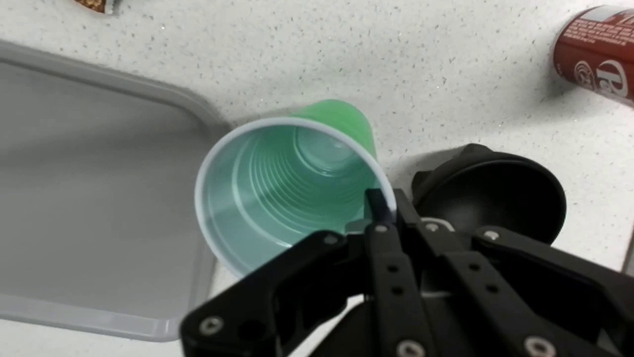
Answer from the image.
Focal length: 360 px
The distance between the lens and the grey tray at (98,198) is 13 inches.
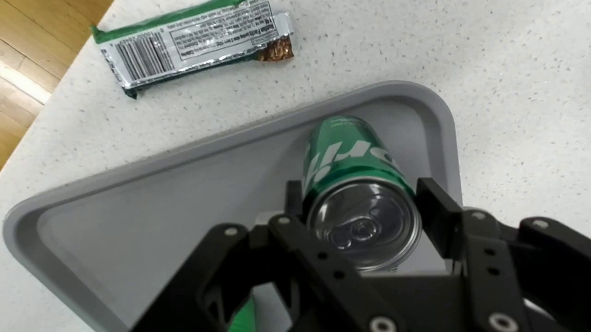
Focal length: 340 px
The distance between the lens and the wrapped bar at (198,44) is 9 inches.
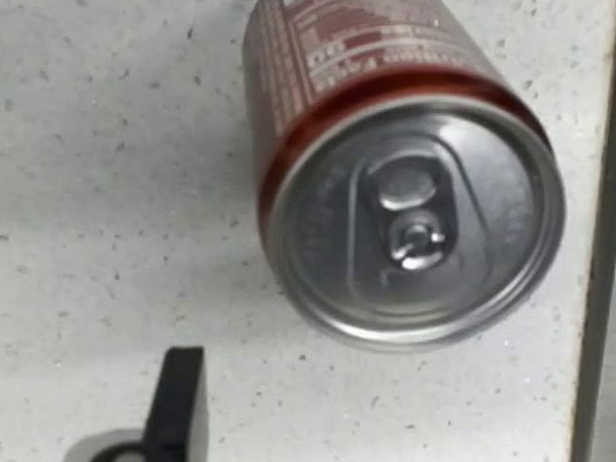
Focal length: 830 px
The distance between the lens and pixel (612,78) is 10 inches.
